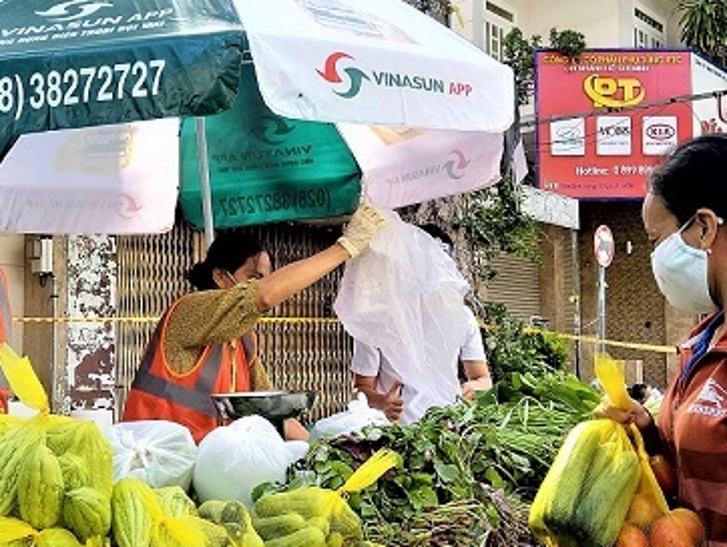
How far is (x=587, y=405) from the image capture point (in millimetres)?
3393

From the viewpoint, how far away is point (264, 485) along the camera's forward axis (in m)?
2.27

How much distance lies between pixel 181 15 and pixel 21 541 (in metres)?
1.92

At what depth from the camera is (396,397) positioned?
479 cm

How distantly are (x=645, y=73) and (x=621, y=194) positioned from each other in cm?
224

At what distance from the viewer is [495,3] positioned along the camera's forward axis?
63.0 ft

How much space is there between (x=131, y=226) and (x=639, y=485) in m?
3.37

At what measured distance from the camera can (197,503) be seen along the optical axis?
7.63ft

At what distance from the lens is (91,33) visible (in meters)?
3.10

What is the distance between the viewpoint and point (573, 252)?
19662 mm

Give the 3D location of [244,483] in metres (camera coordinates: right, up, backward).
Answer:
(-0.28, -0.50, -2.29)

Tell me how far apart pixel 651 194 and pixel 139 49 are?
1.61 meters

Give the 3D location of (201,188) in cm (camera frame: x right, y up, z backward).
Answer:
(-78, 41, -469)

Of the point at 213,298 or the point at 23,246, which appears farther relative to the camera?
the point at 23,246

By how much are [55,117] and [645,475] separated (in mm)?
1976

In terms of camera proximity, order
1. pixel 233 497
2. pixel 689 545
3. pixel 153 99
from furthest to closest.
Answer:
pixel 153 99
pixel 233 497
pixel 689 545

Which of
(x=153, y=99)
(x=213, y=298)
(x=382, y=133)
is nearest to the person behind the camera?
(x=153, y=99)

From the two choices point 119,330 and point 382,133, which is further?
point 119,330

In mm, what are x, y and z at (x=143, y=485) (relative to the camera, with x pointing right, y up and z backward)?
(-423, -407, -1842)

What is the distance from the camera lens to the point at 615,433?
215cm

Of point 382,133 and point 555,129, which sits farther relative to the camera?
point 555,129

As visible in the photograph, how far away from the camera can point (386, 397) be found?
15.9 feet

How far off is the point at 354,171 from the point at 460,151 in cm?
68
